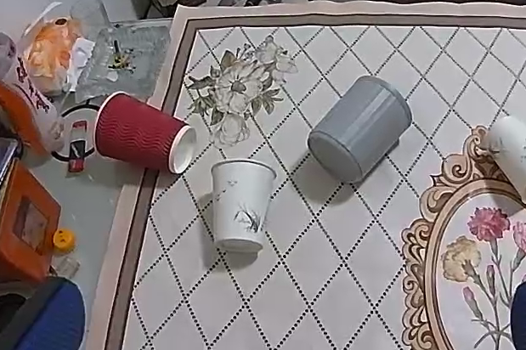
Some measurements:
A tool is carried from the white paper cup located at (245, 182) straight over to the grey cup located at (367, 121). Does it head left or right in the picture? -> right
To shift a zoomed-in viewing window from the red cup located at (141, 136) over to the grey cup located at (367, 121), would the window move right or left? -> right
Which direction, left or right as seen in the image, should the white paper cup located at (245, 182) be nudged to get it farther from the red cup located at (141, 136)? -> right
